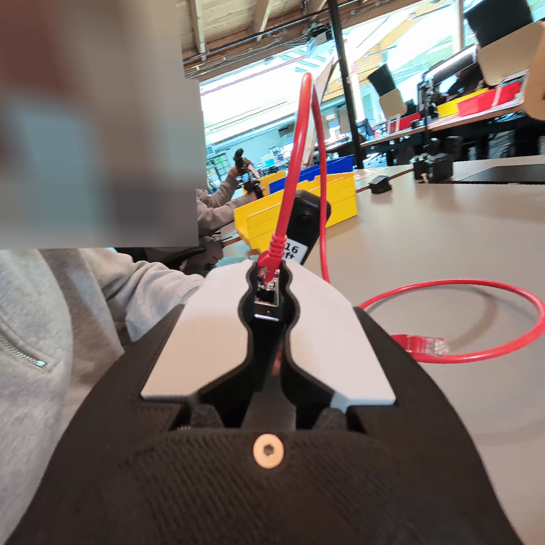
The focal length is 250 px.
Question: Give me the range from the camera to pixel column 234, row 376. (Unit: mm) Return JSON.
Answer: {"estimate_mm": 69}

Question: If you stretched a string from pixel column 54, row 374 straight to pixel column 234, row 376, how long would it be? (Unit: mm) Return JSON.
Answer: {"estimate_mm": 236}

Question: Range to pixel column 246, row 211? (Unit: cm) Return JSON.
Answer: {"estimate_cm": 74.5}

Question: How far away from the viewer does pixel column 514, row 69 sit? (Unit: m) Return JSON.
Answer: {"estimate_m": 1.506}

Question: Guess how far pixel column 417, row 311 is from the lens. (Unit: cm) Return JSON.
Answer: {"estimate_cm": 27.3}

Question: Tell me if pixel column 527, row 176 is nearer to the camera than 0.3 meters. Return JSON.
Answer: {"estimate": false}

